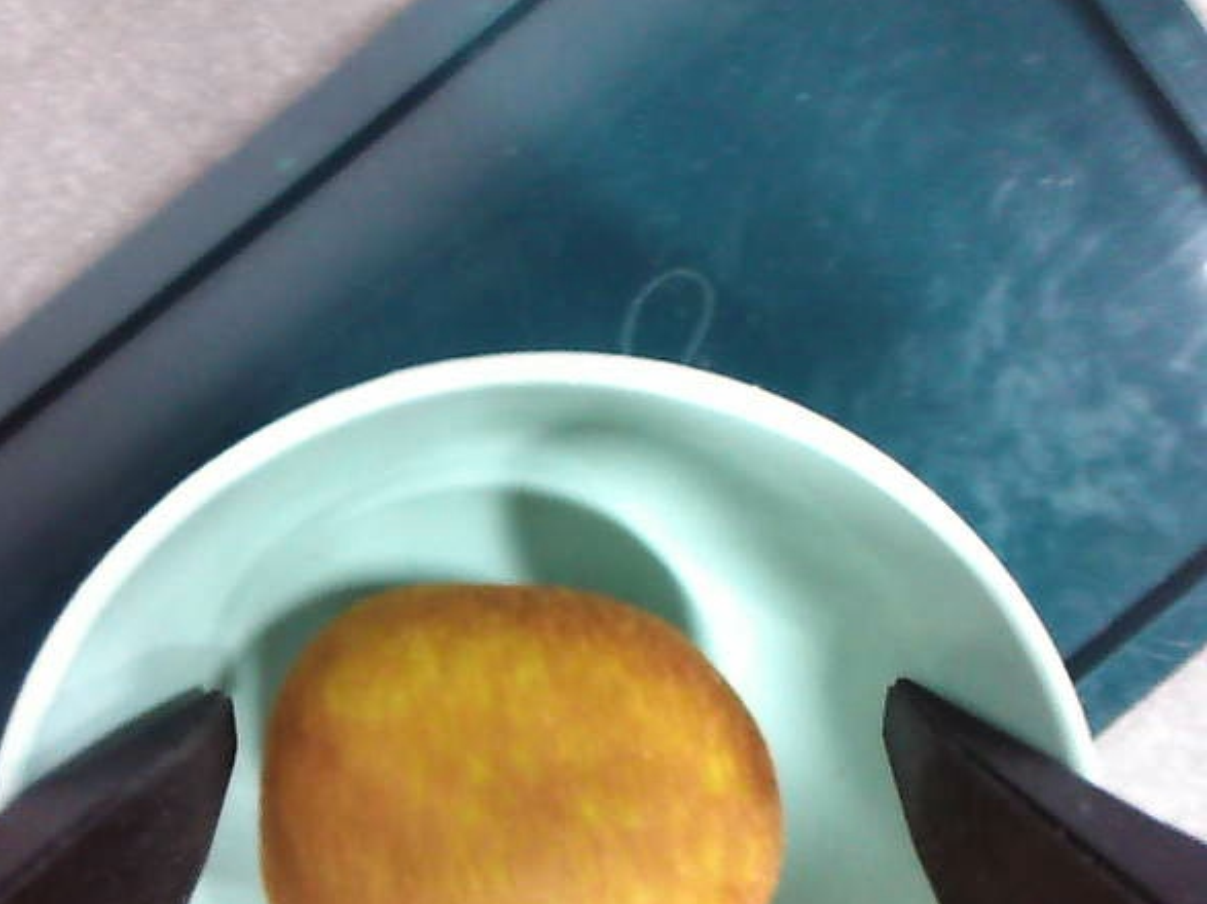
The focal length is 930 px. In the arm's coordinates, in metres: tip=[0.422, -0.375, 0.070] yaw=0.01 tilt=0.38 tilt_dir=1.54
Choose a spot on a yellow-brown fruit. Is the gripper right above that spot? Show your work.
Yellow-brown fruit: at (519, 783)
Spot straight below the gripper: (571, 712)
Error right in the picture ≈ -0.006 m
Error up in the picture ≈ -0.005 m
Picture right, in the arm's axes = (cos(yaw), sin(yaw)) = (cos(0.01), sin(0.01)) = (1.000, 0.010)
Picture up, in the arm's axes = (-sin(yaw), cos(yaw)) = (-0.010, 1.000)
Move = error right × picture right + error up × picture up = -0.006 × (1.000, 0.010) + (-0.005) × (-0.010, 1.000) = (-0.006, -0.005) m
Target = tip + move = (0.422, -0.375) + (-0.006, -0.005) = (0.416, -0.380) m
Distance to move = √((-0.006)² + (-0.005)²) = 0.008 m
Lined up (within 0.02 m)? 0.008 < 0.02, so yes
